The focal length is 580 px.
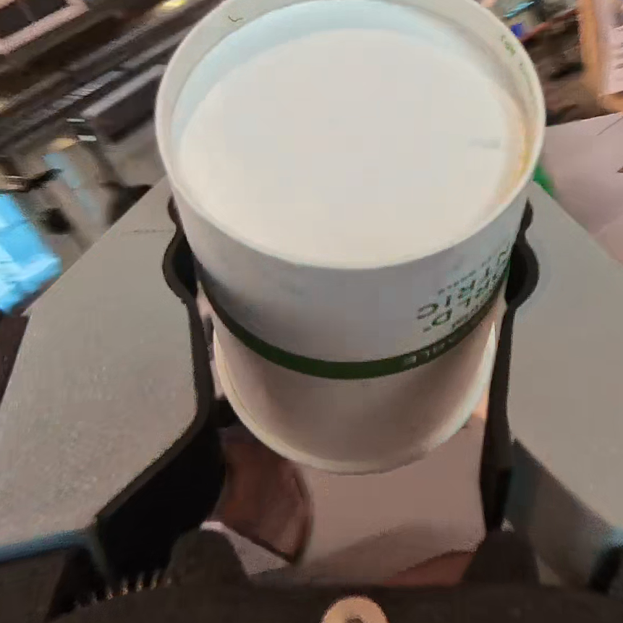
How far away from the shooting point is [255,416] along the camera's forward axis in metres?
0.139

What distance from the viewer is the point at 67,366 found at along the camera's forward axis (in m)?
0.085

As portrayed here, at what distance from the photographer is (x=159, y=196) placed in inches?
4.66

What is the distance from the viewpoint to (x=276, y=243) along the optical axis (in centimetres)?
8.3

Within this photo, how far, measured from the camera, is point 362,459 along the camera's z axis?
0.138 metres

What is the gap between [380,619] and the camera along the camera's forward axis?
55mm
